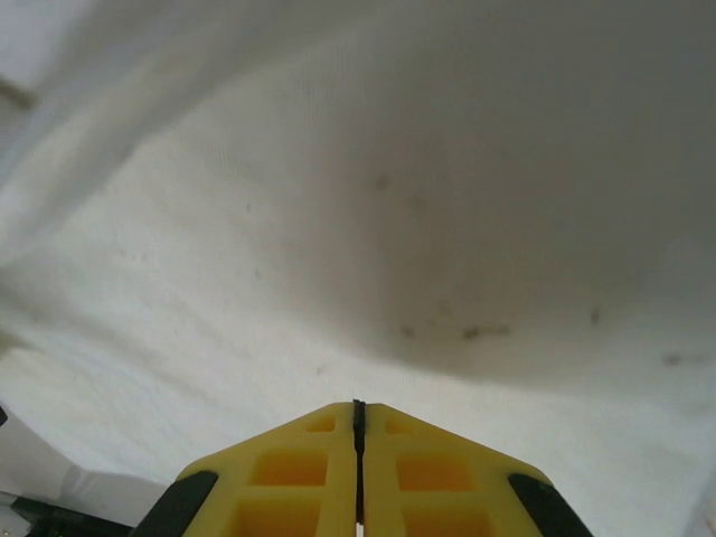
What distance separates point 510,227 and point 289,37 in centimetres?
5.2

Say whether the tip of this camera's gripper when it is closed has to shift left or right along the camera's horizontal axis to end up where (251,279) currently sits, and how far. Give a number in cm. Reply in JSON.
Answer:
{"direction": "left", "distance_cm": 2.9}

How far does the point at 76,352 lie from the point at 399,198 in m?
0.161

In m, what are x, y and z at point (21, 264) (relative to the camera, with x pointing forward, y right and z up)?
(0.150, -0.115, 0.001)

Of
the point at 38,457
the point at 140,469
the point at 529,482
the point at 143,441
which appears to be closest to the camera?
the point at 529,482

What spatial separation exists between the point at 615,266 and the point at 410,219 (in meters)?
0.039

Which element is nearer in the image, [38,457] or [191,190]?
[191,190]

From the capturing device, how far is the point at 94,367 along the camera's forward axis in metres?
0.181

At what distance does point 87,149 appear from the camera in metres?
0.105

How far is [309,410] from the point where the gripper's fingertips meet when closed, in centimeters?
5.5

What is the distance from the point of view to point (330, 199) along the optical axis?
9.2 centimetres

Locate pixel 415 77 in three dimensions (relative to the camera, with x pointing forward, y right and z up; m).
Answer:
(0.072, 0.010, 0.031)

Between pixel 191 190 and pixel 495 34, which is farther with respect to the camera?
pixel 191 190

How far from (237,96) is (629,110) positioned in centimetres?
6.7

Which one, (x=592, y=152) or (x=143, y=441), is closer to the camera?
(x=592, y=152)

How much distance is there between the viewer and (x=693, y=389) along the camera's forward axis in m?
0.090

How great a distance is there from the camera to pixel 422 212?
0.283 ft

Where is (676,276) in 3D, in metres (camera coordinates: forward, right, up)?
(0.077, 0.057, -0.001)

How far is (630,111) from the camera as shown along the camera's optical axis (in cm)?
6.4

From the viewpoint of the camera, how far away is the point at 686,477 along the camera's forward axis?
106mm

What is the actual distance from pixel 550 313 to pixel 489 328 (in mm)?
14

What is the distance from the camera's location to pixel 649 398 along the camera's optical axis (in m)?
0.095

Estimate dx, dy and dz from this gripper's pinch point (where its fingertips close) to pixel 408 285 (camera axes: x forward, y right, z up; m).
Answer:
(0.005, 0.011, 0.030)

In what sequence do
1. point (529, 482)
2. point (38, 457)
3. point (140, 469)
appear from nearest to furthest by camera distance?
point (529, 482) < point (140, 469) < point (38, 457)

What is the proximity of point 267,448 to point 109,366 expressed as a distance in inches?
5.36

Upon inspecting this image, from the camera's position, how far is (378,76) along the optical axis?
74 millimetres

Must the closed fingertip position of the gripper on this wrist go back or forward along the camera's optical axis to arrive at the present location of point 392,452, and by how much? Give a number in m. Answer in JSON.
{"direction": "back", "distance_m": 0.025}
